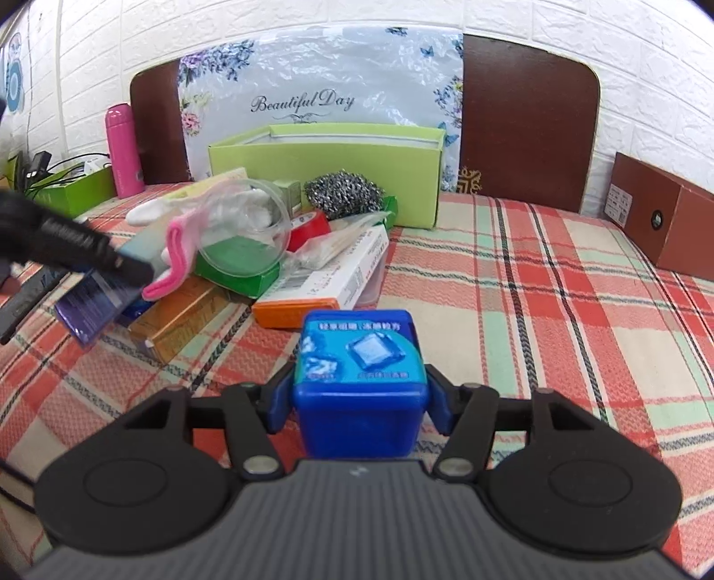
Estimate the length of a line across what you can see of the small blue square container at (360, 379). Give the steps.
True size ≈ 4.5 cm
Edge pixels: (293, 385), (427, 383)
Apparent size = √((427 − 293)² + (385 − 383)²) = 134 px
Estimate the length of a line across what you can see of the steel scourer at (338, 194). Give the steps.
True size ≈ 6.7 cm
Edge pixels: (309, 201), (379, 186)
Apparent size = √((379 − 309)² + (201 − 186)²) = 72 px
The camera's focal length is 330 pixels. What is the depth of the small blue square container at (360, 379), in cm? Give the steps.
Depth = focal length × true size / apparent size = 330 × 4.5 / 134 = 11.1 cm
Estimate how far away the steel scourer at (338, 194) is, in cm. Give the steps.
Depth = focal length × true size / apparent size = 330 × 6.7 / 72 = 30.7 cm
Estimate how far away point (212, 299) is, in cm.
22.7
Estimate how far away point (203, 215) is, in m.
0.210
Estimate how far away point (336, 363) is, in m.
0.115
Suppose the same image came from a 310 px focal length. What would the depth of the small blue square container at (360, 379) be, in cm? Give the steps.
Depth = focal length × true size / apparent size = 310 × 4.5 / 134 = 10.4 cm
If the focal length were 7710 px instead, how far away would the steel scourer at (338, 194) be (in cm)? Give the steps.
Depth = focal length × true size / apparent size = 7710 × 6.7 / 72 = 717.5 cm
